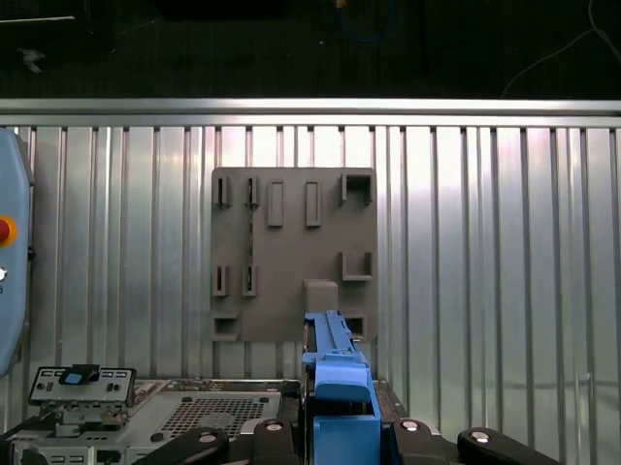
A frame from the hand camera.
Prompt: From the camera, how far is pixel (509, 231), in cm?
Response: 50 centimeters

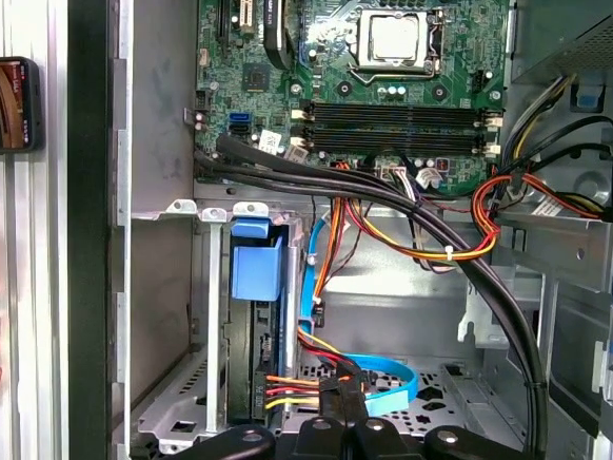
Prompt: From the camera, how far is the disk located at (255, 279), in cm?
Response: 20 centimeters

